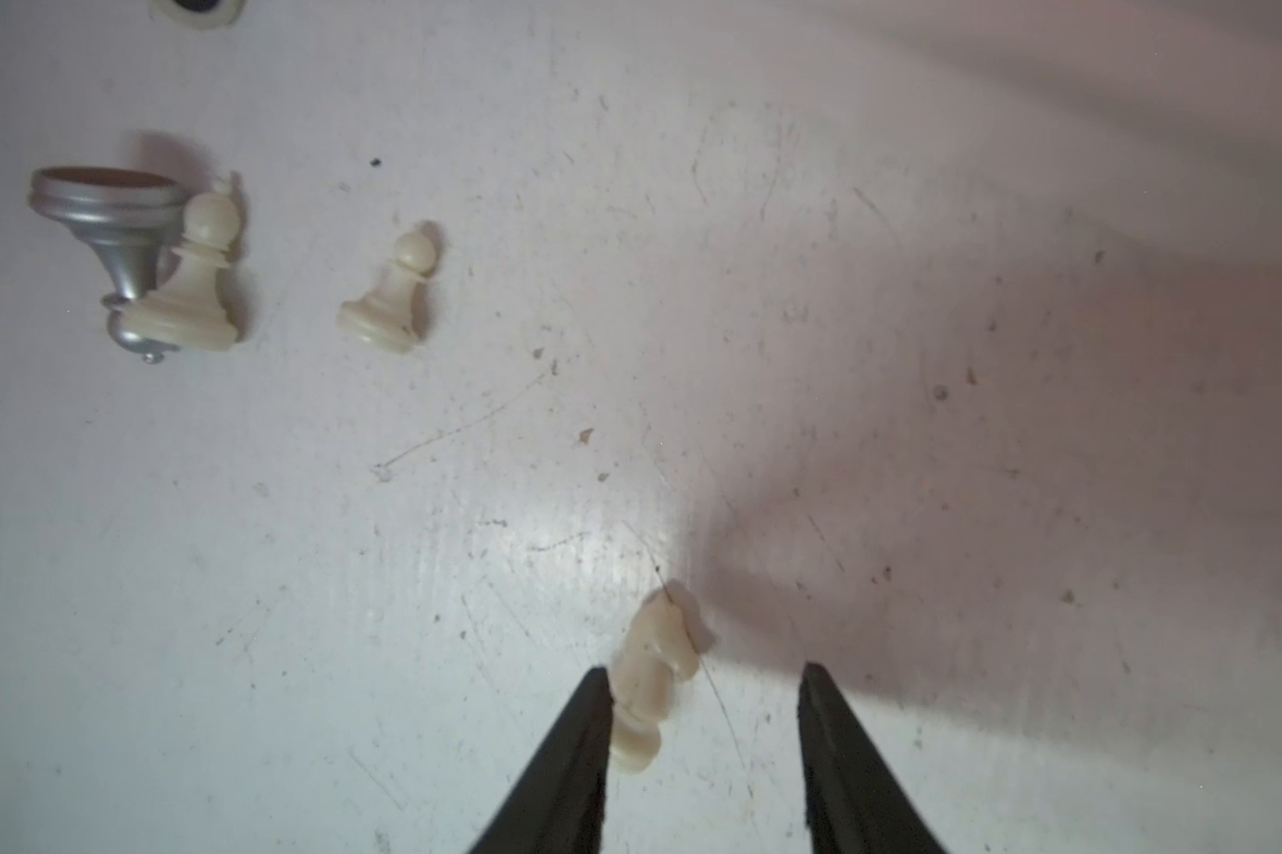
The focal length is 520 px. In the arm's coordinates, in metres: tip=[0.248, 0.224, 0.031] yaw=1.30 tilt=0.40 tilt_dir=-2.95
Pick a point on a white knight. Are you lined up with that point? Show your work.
White knight: at (658, 677)
Spot straight below the gripper: (733, 617)
Error right in the picture ≈ -0.015 m
Error up in the picture ≈ -0.009 m
Picture right, in the arm's axes = (cos(yaw), sin(yaw)) = (cos(1.30), sin(1.30)) = (0.267, 0.964)
Picture up, in the arm's axes = (-sin(yaw), cos(yaw)) = (-0.964, 0.267)
Move = error right × picture right + error up × picture up = -0.015 × (0.267, 0.964) + (-0.009) × (-0.964, 0.267) = (0.005, -0.017) m
Target = tip + move = (0.248, 0.224) + (0.005, -0.017) = (0.253, 0.207) m
Length of the move = √(0.005² + (-0.017)²) = 0.018 m
Lined up (within 0.02 m)? 0.018 < 0.02, so yes
